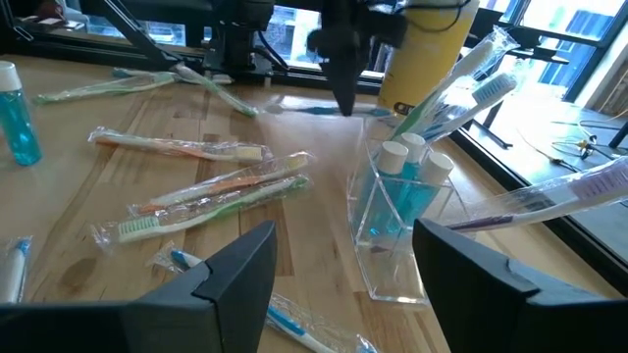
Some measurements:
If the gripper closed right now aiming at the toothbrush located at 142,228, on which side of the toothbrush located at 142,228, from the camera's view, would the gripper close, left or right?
right
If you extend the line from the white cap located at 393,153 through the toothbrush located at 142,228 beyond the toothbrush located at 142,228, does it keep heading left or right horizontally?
left
